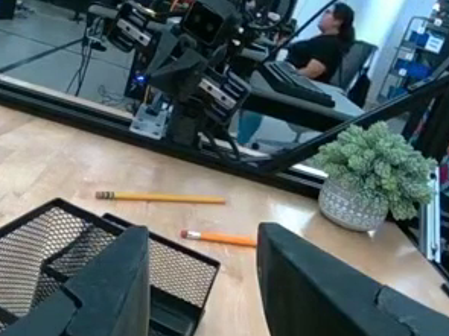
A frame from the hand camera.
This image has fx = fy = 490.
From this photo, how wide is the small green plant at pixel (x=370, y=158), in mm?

approximately 136 millimeters

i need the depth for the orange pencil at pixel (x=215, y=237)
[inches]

approximately 21.0 inches

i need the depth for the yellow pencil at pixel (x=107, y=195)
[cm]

approximately 55.6 centimeters

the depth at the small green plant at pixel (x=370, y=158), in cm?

approximately 63.4 centimeters

